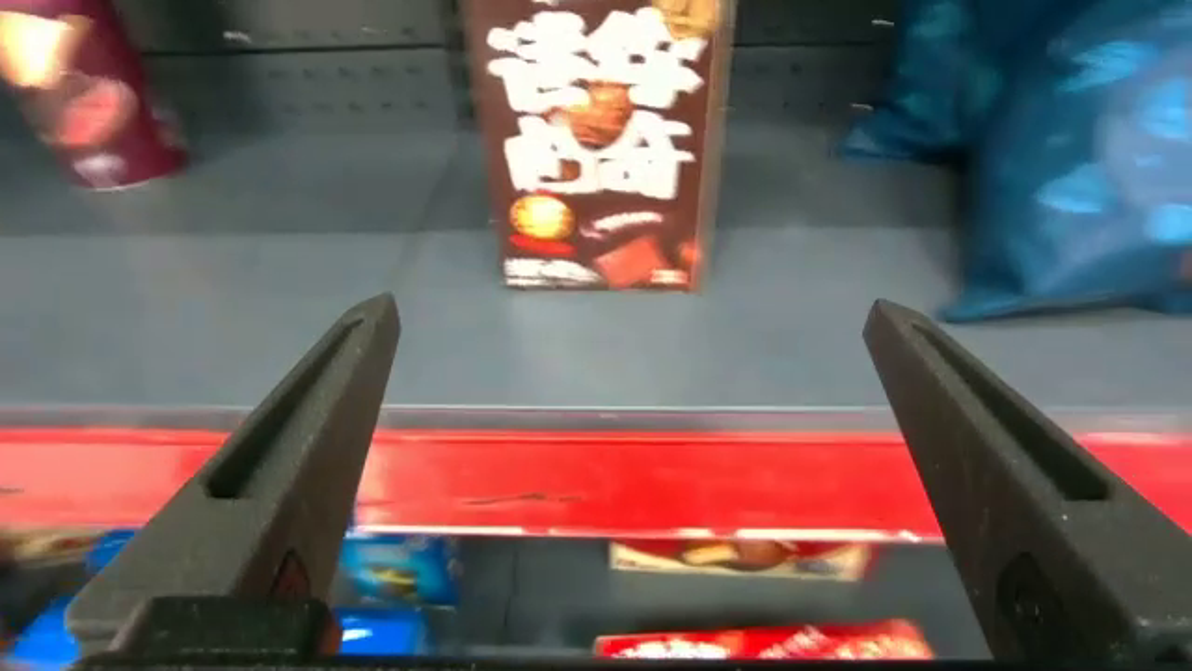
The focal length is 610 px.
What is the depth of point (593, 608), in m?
0.521
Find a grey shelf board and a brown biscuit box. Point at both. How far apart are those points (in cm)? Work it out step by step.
Grey shelf board: pixel (179, 278), depth ≈ 31.3 cm
Brown biscuit box: pixel (598, 71), depth ≈ 22.5 cm
Offset in the image plane ≈ 22.6 cm
Depth offset = 31.3 − 22.5 = 8.8 cm
Distance = √(offset in the image plane² + depth offset²) = √(22.6² + 8.8²) = 24.3 cm
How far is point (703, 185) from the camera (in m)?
0.248
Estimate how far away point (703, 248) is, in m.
0.269
